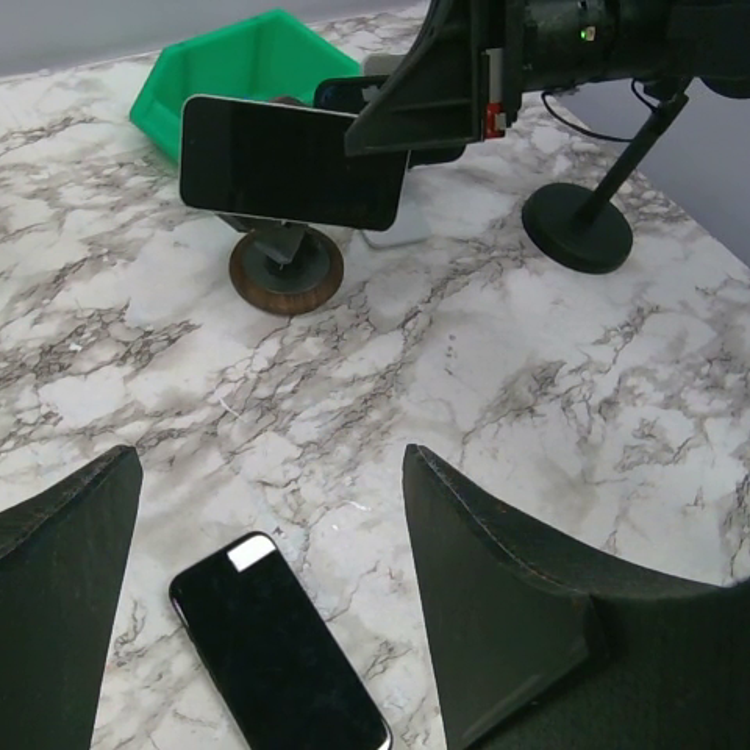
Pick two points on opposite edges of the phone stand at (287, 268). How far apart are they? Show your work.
True size ≈ 9.3 cm
Edges: (229, 262), (343, 275)
Size in pixels = √((343 − 229)² + (275 − 262)²) = 115 px
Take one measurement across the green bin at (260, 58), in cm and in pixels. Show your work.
True size ≈ 19.2 cm
Edges: (133, 121), (321, 37)
Size in pixels = √((321 − 133)² + (121 − 37)²) = 206 px
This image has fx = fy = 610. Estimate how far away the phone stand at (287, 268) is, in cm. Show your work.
Distance from the camera = focal length × true size / size in pixels = 610 × 9.3 / 115 = 49.3 cm
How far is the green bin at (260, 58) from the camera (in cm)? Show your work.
Distance from the camera = focal length × true size / size in pixels = 610 × 19.2 / 206 = 56.9 cm
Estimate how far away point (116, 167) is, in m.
0.54
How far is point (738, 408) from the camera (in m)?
0.53
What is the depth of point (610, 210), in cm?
61.6
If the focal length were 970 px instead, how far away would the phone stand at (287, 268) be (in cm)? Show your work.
Distance from the camera = focal length × true size / size in pixels = 970 × 9.3 / 115 = 78.4 cm
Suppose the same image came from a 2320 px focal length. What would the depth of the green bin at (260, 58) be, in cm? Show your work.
Distance from the camera = focal length × true size / size in pixels = 2320 × 19.2 / 206 = 216.2 cm
